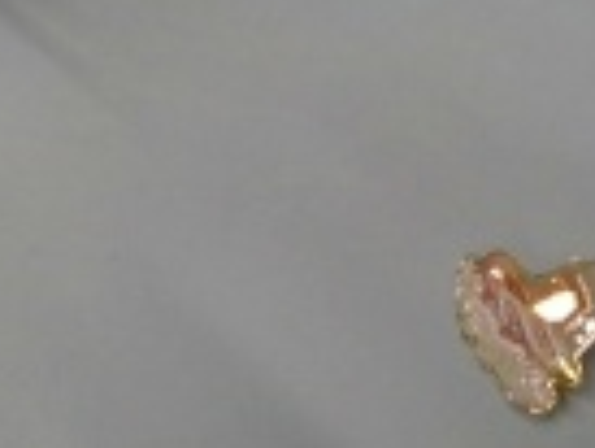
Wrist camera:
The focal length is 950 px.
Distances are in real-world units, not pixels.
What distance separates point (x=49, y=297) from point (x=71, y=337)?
0.6 inches
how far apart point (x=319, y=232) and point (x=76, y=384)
2.7 inches
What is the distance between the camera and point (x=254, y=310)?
8.7 inches
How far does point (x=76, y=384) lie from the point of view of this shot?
8.6 inches
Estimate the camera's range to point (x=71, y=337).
8.9 inches
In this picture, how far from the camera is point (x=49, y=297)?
9.2 inches
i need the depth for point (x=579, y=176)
8.8 inches
